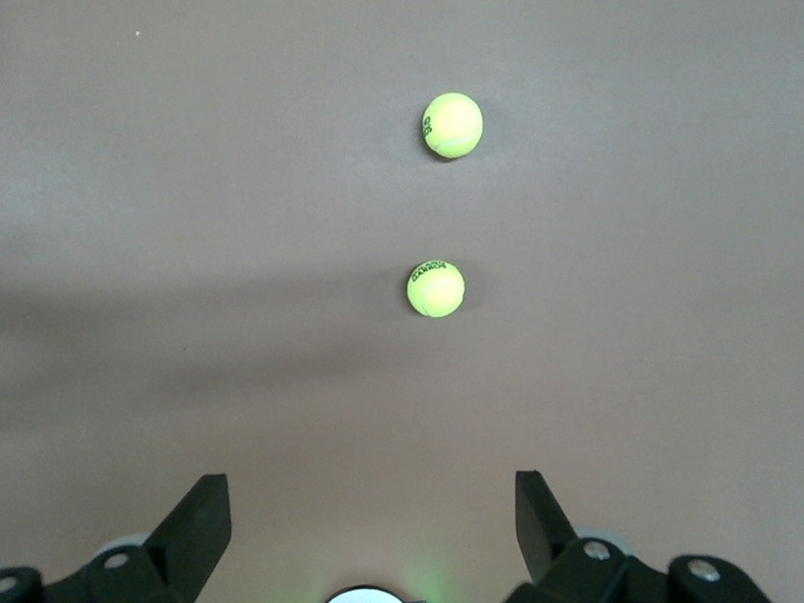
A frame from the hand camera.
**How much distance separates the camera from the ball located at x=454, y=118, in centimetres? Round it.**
52 centimetres

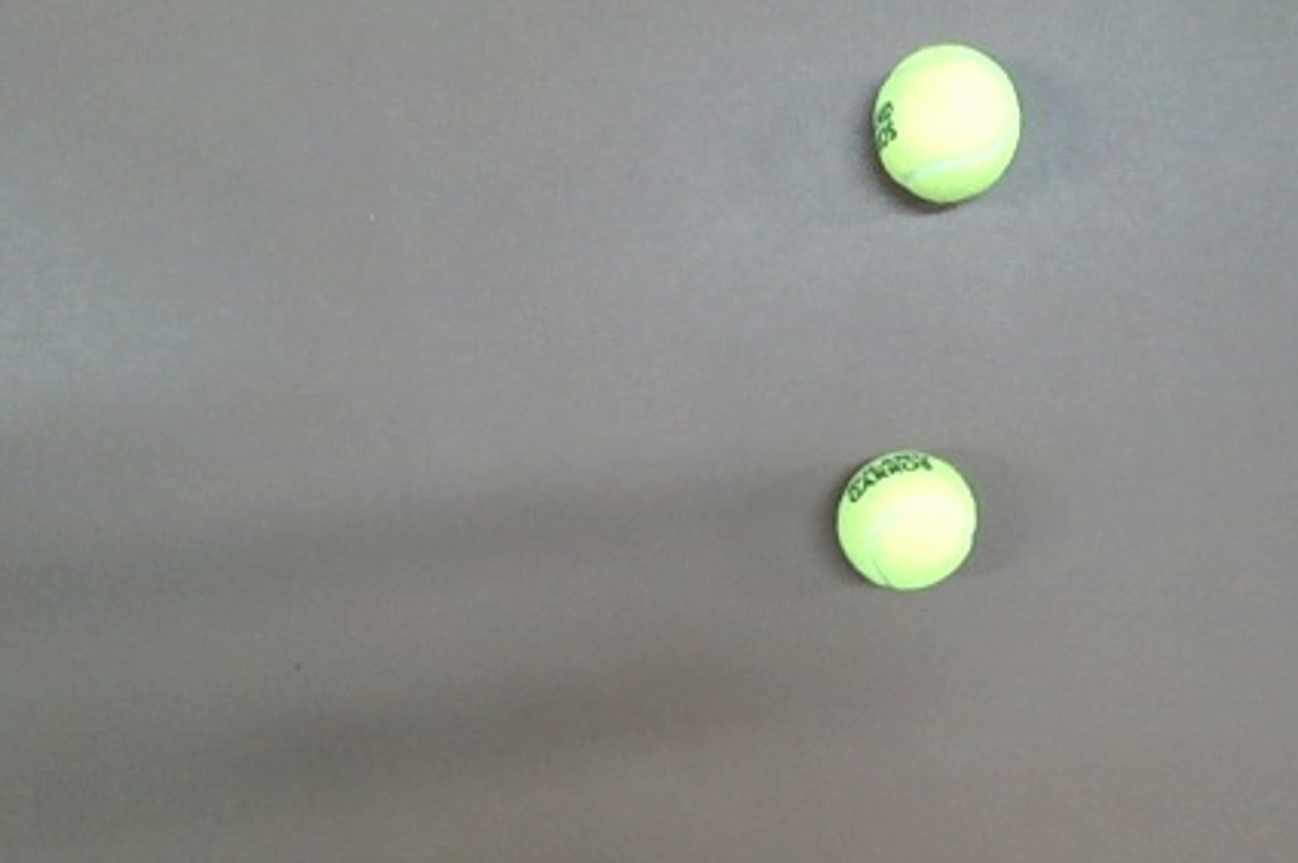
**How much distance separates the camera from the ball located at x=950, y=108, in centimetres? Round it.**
52 centimetres

